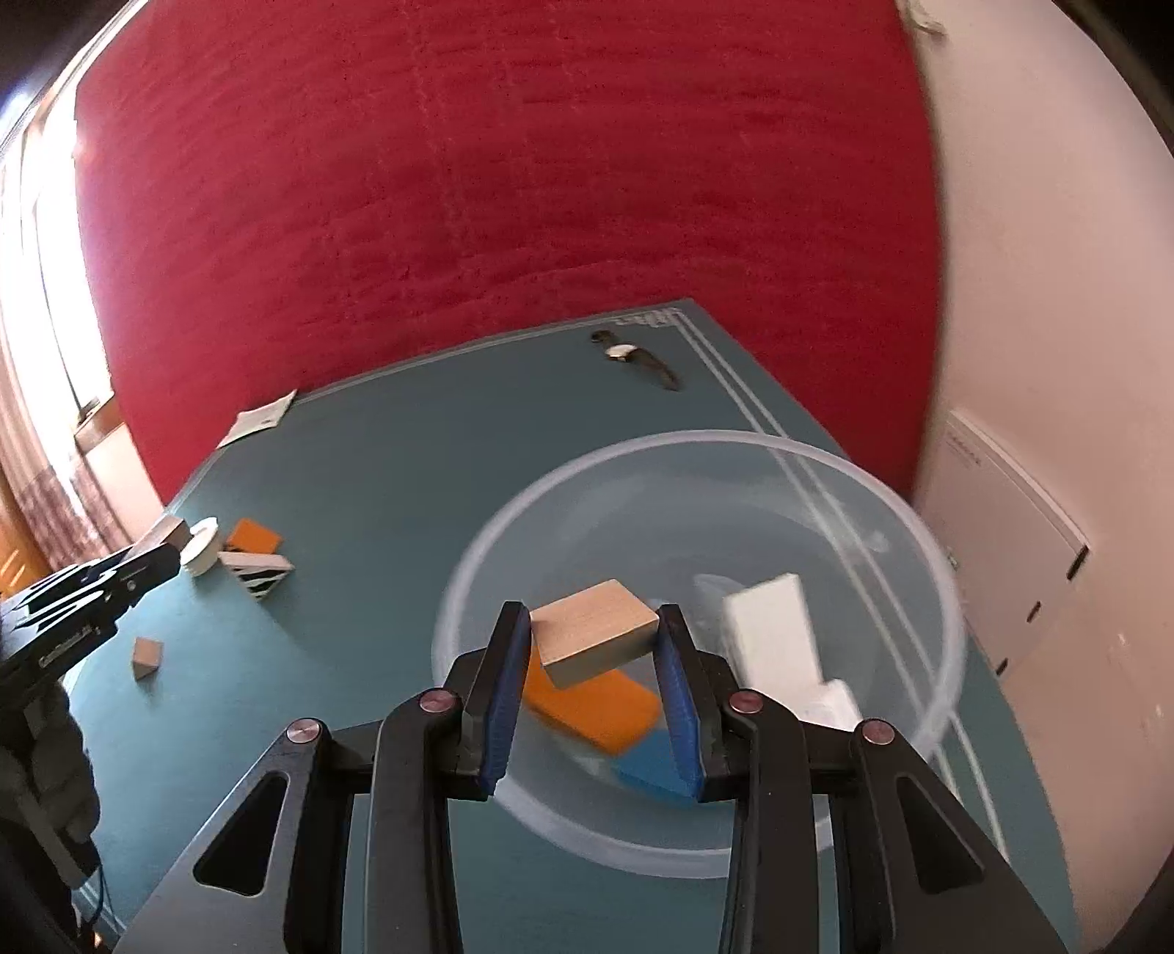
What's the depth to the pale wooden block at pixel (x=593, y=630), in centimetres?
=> ~11.0 cm
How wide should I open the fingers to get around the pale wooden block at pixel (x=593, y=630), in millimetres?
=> ~30 mm
